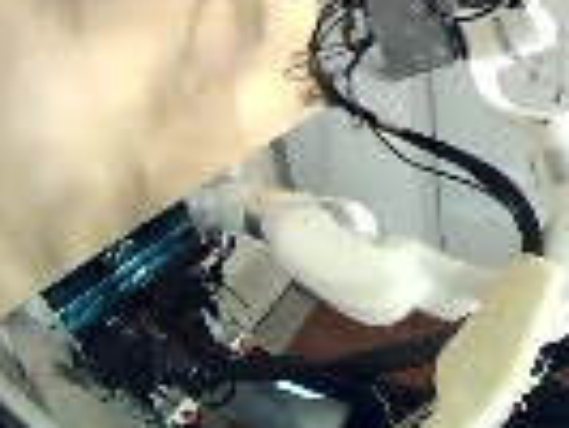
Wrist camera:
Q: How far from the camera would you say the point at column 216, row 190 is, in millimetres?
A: 638 millimetres
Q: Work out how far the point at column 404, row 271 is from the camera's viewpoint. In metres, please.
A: 0.384 metres
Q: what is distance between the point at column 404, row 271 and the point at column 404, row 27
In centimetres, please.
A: 29.5 centimetres
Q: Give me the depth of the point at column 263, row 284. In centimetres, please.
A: 197.1 centimetres
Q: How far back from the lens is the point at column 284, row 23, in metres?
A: 0.639 metres
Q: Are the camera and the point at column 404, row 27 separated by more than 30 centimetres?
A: no
